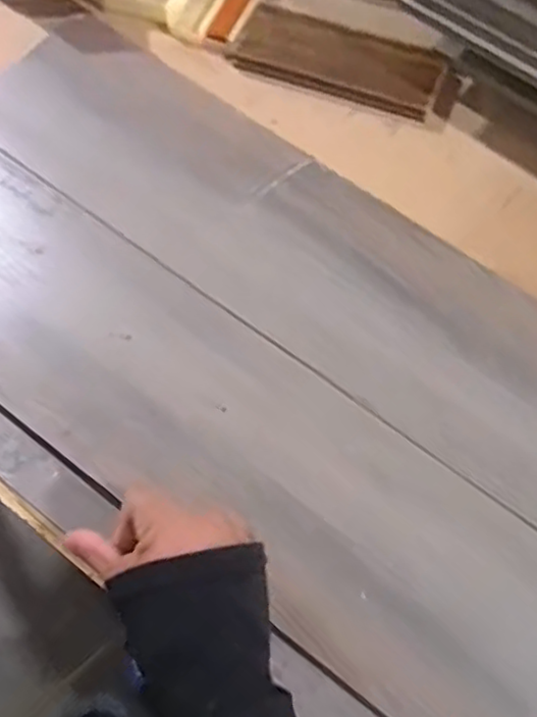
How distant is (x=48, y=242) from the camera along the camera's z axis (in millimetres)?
597

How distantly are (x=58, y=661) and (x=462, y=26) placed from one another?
1100mm

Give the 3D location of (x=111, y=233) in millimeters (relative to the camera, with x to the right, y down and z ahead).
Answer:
(-124, -93, 591)

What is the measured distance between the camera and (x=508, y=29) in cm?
58.7

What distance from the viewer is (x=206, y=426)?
1.640 ft

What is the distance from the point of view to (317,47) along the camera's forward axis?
26.92 inches

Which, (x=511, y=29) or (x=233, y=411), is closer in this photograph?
(x=233, y=411)

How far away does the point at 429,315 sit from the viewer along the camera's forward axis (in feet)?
1.79

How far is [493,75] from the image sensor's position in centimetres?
62.6

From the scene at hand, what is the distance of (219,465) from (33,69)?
0.42m

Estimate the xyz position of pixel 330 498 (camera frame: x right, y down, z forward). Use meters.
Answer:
(0.044, 0.100, 0.474)

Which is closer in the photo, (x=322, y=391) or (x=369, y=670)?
(x=369, y=670)

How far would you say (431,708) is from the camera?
1.315 feet

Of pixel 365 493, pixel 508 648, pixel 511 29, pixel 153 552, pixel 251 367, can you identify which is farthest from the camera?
pixel 511 29

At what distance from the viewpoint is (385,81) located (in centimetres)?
66.3

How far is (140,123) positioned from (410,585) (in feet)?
1.51

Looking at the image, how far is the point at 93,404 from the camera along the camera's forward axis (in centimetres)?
51.9

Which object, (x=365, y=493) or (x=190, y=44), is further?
(x=190, y=44)

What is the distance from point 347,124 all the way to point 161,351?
0.28 meters

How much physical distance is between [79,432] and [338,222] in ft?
0.89

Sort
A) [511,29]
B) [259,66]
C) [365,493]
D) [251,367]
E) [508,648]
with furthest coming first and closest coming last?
1. [259,66]
2. [511,29]
3. [251,367]
4. [365,493]
5. [508,648]

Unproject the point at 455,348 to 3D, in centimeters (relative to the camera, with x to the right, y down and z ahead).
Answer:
(14.4, -0.5, 52.8)

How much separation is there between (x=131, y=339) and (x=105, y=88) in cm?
25.9
